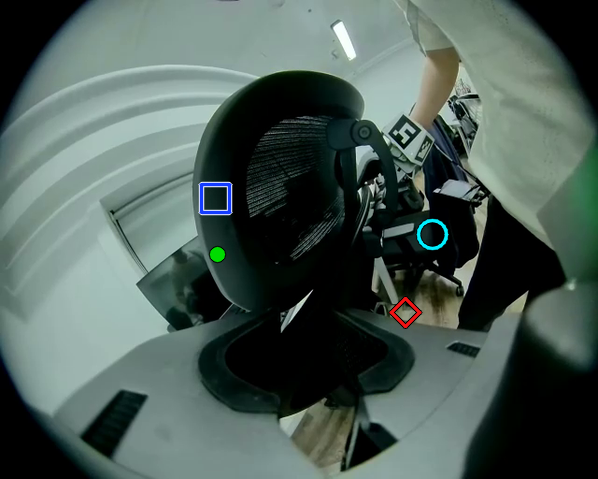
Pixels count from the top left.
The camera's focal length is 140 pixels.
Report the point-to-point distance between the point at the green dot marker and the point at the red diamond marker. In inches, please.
48.8 inches
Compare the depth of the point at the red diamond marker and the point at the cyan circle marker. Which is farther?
the point at the red diamond marker
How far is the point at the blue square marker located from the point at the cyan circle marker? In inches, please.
34.7 inches
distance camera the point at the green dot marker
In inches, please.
3.1 inches
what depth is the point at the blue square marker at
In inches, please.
2.8 inches
